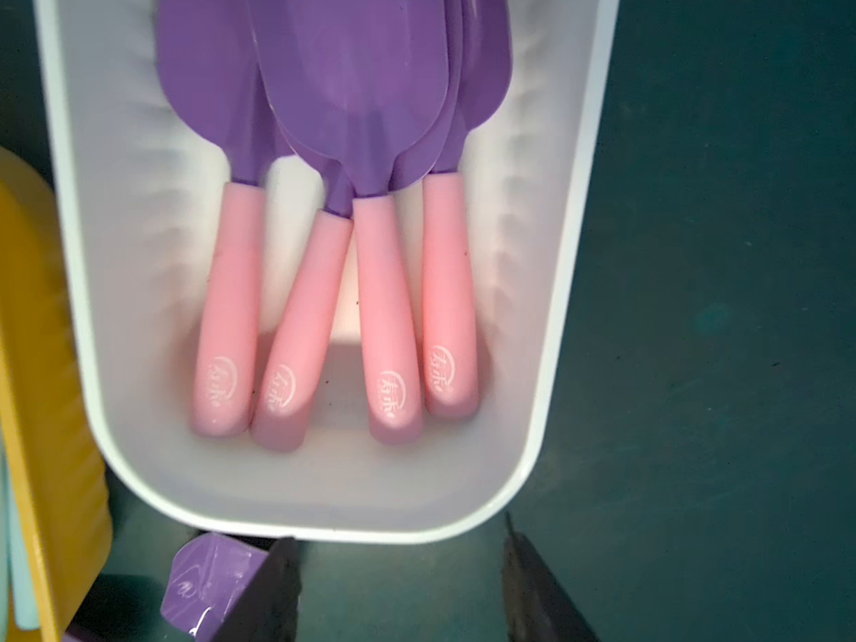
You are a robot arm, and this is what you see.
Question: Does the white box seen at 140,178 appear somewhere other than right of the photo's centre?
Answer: yes

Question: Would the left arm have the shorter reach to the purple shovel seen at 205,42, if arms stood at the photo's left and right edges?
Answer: yes

